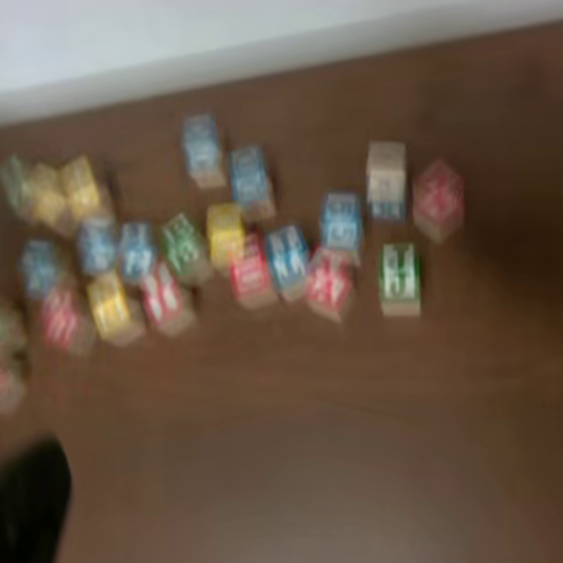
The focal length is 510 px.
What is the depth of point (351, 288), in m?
0.43
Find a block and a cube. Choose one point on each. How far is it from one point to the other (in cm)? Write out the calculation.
Block: pixel (401, 265), depth: about 40.0 cm
Cube: pixel (438, 190), depth: about 41.3 cm
Gap across the image: about 7.0 cm
Depth gap = 41.3 - 40.0 = 1.3 cm
Straight-line distance = sqrt(gap across the image^2 + depth gap^2) = sqrt(7.0^2 + 1.3^2) = 7.1 cm
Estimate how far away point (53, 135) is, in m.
0.58
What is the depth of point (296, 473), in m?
0.39
